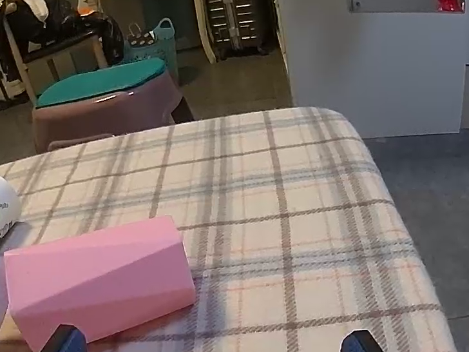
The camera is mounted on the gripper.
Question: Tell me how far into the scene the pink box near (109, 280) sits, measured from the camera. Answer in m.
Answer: Around 0.191 meters.

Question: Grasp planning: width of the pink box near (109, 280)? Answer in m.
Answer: 0.055 meters wide.

